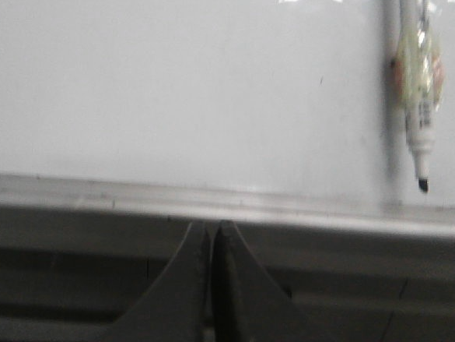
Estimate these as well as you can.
Input: What planar nudge makes the fingers point straight at the white marker? In inches, please. No need to be exact.
Output: right by 5; up by 1
Input: The white marker: how far in front of the fingers, along the direction the hand points? In inches, please. No need to be exact. Leave out the unit.
Output: 5
